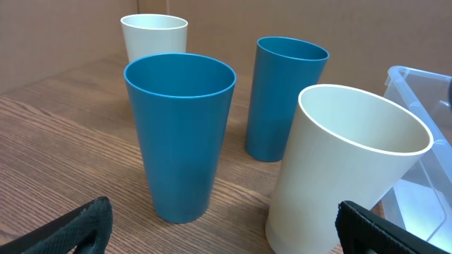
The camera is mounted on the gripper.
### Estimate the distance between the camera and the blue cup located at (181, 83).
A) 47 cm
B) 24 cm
B

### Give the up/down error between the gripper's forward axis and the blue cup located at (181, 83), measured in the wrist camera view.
Up: 1 cm.

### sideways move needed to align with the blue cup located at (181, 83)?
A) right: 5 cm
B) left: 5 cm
B

